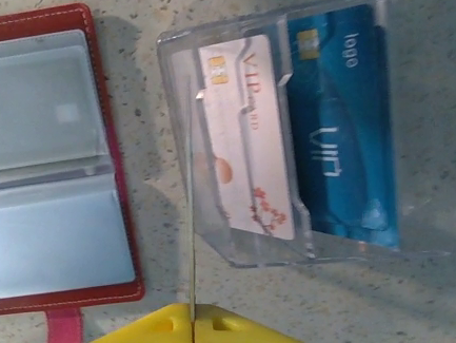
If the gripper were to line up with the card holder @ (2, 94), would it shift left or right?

Left.

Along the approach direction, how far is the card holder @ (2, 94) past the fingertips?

4.9 inches.

